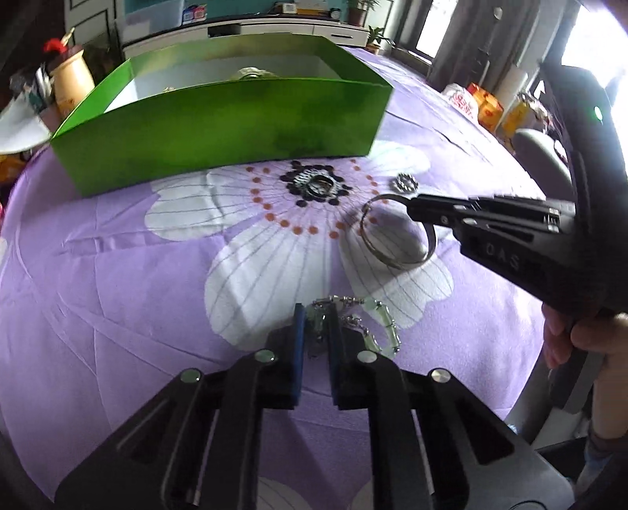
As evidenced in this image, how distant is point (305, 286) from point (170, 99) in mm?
148

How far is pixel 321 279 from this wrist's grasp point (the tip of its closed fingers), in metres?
0.022

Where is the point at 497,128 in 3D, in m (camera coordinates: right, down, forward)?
(1.143, -0.750, 1.031)

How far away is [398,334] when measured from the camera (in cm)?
13.2

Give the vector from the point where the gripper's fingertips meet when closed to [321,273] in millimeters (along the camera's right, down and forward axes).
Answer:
(5, -20, 16)

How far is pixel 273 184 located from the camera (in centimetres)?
17.6

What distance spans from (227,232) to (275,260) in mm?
37

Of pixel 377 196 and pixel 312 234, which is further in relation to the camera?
pixel 377 196

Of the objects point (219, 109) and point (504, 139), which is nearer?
point (219, 109)

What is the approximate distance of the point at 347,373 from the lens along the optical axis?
2.91 inches

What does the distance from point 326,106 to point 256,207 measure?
0.296 ft

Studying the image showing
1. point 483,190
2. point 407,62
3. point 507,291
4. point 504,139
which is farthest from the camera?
point 407,62

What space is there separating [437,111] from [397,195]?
276 millimetres

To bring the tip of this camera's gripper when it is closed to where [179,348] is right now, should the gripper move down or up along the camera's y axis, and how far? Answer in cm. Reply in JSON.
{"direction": "down", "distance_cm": 2.0}

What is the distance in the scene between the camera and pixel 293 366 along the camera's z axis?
0.075 metres

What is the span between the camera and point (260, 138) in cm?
16.5

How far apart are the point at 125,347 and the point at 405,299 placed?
17.8 cm

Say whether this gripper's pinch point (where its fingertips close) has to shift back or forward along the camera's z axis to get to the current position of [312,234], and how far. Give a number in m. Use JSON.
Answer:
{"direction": "forward", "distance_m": 0.029}

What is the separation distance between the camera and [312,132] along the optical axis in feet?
0.566

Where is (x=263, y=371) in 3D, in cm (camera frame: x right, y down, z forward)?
(-1.7, 4.1, 7.2)

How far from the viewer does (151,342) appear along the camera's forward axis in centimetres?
10.7

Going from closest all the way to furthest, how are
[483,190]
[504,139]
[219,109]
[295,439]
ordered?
[295,439] → [219,109] → [483,190] → [504,139]

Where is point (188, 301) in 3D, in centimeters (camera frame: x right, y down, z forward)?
(-7.2, 3.1, 12.4)

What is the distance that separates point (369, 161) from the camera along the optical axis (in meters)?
0.208

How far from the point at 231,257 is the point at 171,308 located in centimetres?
4.9

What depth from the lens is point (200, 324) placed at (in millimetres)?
119

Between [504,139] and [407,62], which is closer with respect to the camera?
[504,139]
